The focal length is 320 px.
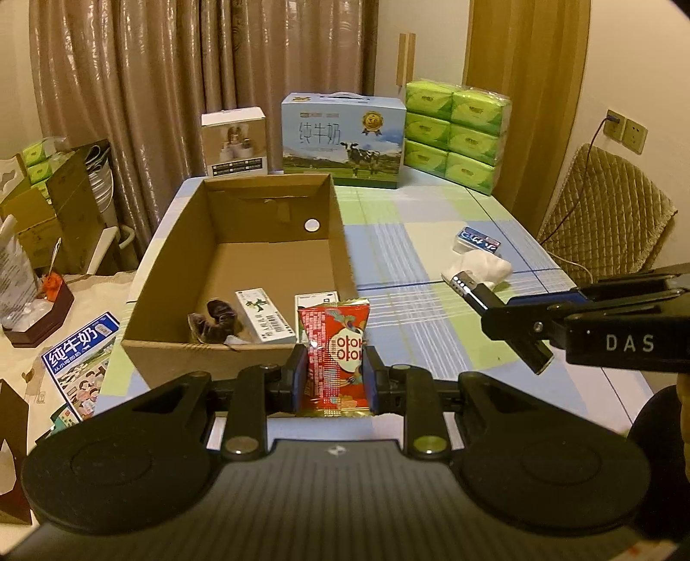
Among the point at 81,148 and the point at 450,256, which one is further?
the point at 81,148

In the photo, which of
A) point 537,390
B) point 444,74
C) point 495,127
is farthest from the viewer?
point 444,74

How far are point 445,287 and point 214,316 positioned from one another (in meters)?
0.35

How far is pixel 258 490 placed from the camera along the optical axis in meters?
0.05

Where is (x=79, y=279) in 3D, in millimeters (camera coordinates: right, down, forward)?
(-891, 17, 853)

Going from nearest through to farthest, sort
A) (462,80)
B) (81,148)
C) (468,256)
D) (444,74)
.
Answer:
(468,256) → (462,80) → (444,74) → (81,148)

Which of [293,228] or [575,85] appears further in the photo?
[575,85]

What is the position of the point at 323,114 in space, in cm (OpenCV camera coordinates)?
(-2.9, -34.8, 63.8)

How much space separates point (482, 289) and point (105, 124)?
5.726ft

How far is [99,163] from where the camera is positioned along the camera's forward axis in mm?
1102

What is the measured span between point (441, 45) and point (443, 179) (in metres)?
0.43

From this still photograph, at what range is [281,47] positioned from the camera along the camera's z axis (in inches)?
47.25

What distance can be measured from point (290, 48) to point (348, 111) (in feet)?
3.01

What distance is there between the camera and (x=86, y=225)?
1.01m

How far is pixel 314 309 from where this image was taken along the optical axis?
0.17 metres

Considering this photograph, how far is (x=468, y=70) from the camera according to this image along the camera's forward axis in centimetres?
68.6

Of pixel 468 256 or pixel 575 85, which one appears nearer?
pixel 468 256

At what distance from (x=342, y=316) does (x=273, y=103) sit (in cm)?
151.8

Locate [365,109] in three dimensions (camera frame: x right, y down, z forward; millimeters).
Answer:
(62, -355, 626)

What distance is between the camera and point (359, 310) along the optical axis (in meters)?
0.17

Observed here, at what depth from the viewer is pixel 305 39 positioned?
3.908ft

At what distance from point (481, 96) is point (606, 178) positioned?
512mm

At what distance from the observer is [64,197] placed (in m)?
0.82
